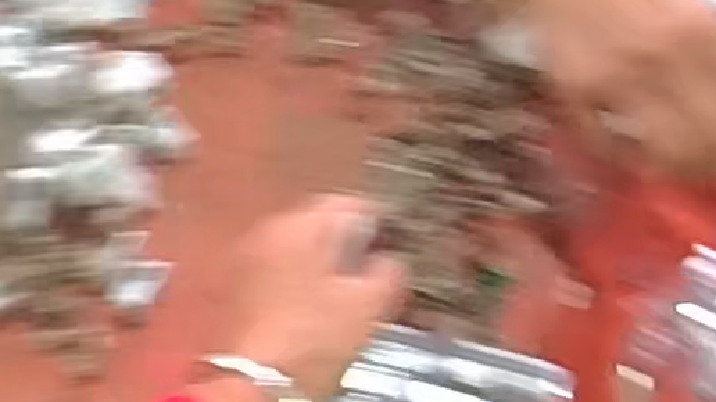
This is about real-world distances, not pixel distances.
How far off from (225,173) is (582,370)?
0.205 meters

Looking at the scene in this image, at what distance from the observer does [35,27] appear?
1.691 feet

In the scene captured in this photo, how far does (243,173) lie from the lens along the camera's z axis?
527 millimetres

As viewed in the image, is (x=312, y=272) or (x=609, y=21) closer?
(x=312, y=272)

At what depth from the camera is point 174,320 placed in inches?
19.48

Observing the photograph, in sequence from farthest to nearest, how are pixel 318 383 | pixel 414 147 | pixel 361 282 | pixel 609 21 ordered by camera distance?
pixel 414 147, pixel 609 21, pixel 361 282, pixel 318 383

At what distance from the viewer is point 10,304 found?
458 millimetres

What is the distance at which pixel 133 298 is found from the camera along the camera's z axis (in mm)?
473

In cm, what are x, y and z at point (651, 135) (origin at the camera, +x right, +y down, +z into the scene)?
(13.5, -3.0, 48.9)

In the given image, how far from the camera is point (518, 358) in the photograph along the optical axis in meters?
0.489

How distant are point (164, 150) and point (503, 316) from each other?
192mm

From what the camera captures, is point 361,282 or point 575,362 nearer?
point 361,282

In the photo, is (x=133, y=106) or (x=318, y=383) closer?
(x=318, y=383)

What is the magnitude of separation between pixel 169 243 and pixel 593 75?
22.4 centimetres

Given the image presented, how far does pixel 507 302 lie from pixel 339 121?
13.4cm

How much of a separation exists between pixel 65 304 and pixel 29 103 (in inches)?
4.13

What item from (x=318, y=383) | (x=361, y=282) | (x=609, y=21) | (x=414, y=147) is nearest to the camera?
(x=318, y=383)

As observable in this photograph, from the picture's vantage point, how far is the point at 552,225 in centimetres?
53.6

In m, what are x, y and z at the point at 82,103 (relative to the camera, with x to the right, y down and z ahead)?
(-0.142, -0.051, 0.507)

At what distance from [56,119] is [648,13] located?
0.286 metres

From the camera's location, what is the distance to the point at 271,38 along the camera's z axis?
56.8cm

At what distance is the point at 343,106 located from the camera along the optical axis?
55.4cm

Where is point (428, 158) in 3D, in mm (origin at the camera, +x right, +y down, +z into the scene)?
(36, -22, 535)
